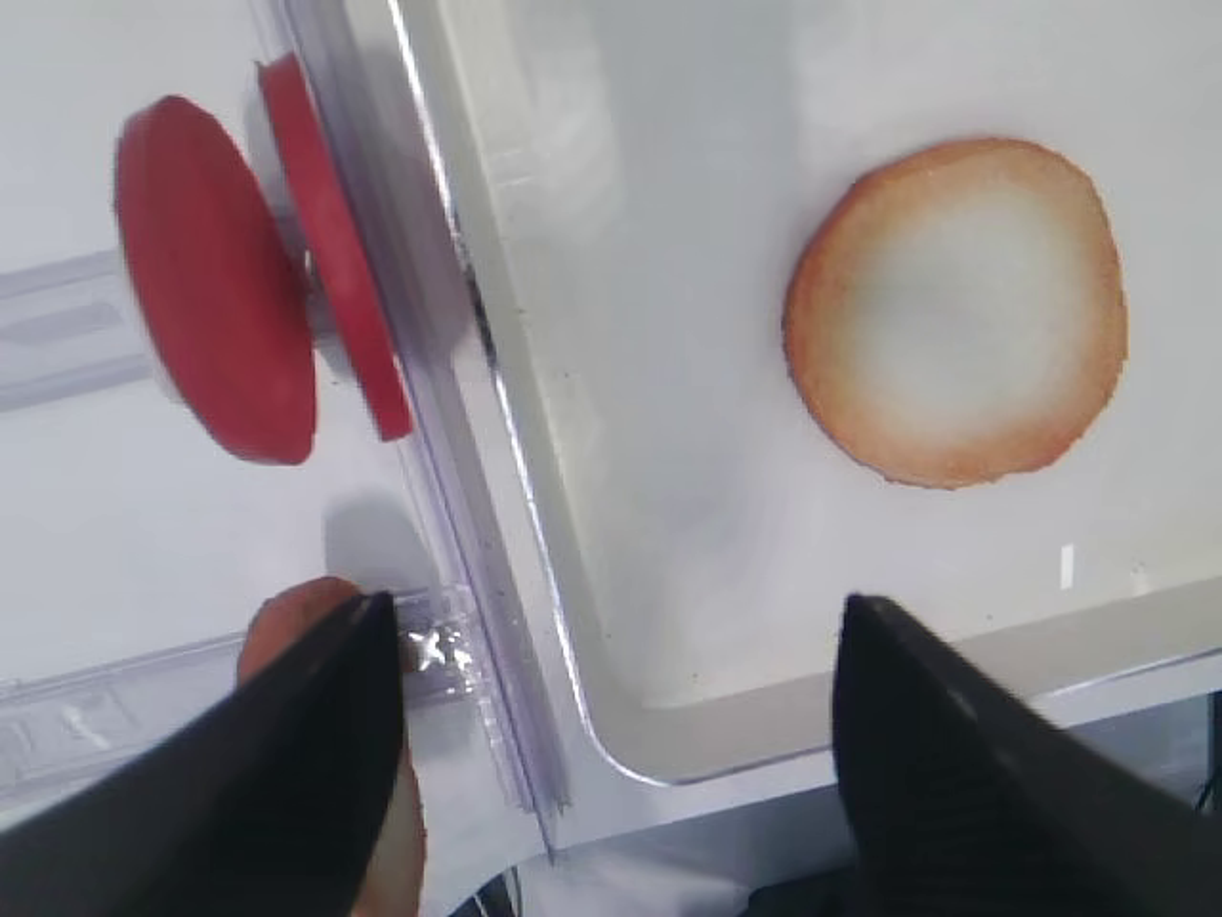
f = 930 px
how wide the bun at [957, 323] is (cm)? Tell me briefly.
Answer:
The bun at [957, 323]: about 9.1 cm.
